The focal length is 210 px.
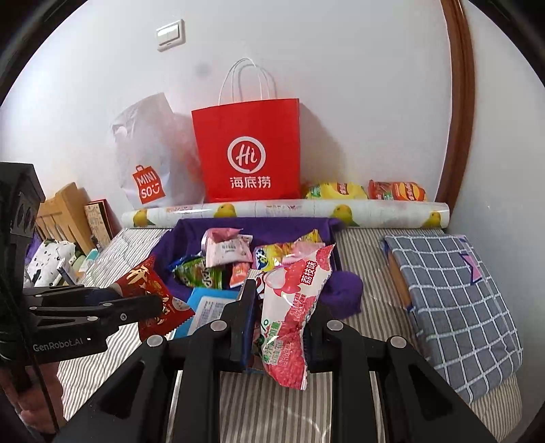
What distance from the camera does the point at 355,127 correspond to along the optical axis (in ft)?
1.507

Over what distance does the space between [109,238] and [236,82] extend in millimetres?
786

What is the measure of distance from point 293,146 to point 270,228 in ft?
0.576

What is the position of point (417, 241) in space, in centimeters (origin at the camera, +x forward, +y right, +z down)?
(34.2, 27.3, 1.9)

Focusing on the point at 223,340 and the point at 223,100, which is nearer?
the point at 223,340

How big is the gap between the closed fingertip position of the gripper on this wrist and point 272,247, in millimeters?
174

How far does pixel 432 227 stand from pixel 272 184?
403 millimetres

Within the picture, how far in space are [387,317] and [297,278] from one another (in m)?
0.251

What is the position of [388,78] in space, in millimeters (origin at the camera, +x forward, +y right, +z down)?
(358, 276, -379)

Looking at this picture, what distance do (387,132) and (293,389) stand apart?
580mm

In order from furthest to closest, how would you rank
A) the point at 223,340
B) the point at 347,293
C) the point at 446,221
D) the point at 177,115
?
the point at 177,115 → the point at 446,221 → the point at 347,293 → the point at 223,340

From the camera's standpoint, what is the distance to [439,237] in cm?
34.7

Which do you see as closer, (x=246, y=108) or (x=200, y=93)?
(x=246, y=108)

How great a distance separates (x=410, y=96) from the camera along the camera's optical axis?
0.375 m

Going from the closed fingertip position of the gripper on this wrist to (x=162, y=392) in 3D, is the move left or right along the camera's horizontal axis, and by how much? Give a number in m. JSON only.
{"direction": "left", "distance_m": 0.039}

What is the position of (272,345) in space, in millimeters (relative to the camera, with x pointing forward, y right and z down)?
(79, -2, 47)

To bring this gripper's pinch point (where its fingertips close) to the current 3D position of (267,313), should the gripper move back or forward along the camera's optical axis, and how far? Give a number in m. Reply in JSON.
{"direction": "back", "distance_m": 0.043}

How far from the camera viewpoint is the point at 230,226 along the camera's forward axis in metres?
0.439

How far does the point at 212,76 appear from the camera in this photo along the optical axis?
0.393m

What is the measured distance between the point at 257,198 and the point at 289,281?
1.321 feet

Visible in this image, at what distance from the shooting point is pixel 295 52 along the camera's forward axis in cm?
35.2

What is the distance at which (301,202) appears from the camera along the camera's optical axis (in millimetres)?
431

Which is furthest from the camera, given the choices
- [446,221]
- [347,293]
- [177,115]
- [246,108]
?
[177,115]

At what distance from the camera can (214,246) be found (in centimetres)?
32.2

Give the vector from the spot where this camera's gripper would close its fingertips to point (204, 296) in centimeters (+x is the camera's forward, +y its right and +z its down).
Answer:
(11.4, -9.1, 4.5)

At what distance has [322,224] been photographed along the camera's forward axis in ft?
1.355

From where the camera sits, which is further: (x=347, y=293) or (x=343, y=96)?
(x=343, y=96)
